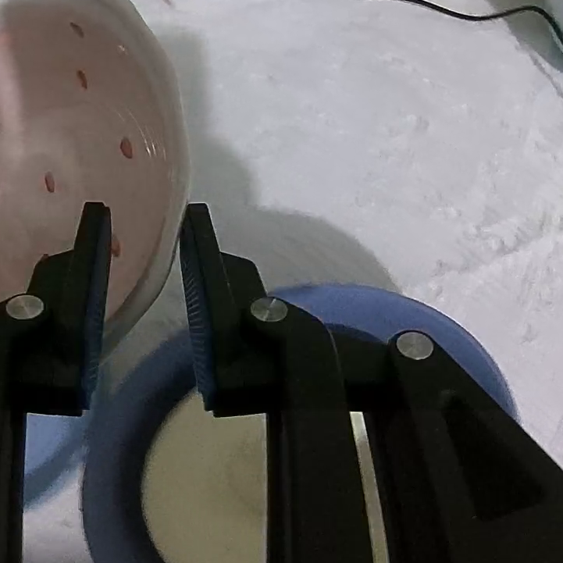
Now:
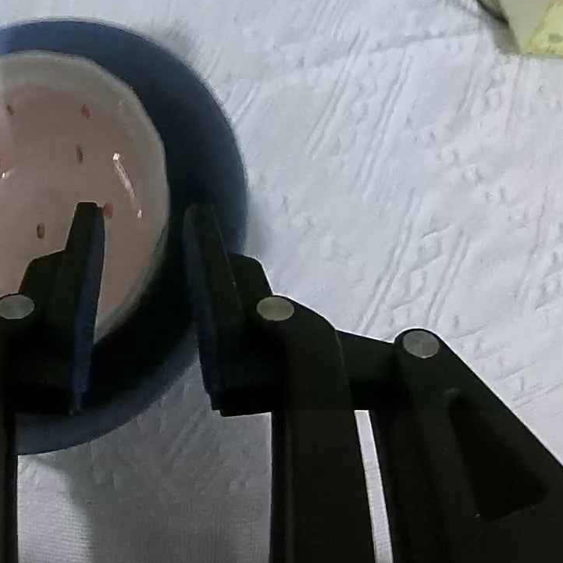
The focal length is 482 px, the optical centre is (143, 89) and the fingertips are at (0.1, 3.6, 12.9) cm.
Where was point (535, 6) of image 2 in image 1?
out of view
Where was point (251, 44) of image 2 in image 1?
[455, 223]
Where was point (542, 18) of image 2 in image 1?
out of view
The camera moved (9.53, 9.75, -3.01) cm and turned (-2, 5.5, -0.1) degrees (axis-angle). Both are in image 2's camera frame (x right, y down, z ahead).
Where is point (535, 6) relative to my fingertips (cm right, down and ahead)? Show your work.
In image 1: out of view, so can't triangulate
Estimated depth ~ 19.5 cm
Right of the camera ~ 21.4 cm
Down from the camera ~ -4.5 cm
From the fingertips = (right, down, depth) - fingertips = (21.4, -4.5, 19.5) - (0.1, 3.6, 12.9) = (21.3, -8.1, 6.6) cm
Between the fingers? no
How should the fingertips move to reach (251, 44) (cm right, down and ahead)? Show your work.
In image 1: (455, 223)
Lens distortion: too large to triangulate
Estimated depth ~ 27.4 cm
Right of the camera ~ 6.3 cm
Down from the camera ~ -2.6 cm
From the fingertips = (right, down, depth) - fingertips = (6.3, -2.6, 27.4) - (0.1, 3.6, 12.9) = (6.2, -6.2, 14.5) cm
Between the fingers? no
